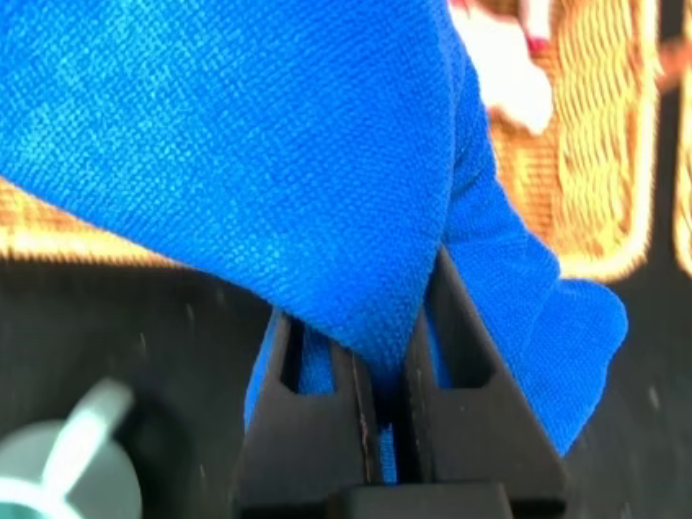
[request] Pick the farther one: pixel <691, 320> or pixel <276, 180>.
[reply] pixel <691, 320>
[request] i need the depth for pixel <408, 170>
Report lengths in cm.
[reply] 8.2 centimetres
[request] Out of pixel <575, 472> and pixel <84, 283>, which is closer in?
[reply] pixel <84, 283>
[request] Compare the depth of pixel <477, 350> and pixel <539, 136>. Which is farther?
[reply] pixel <539, 136>
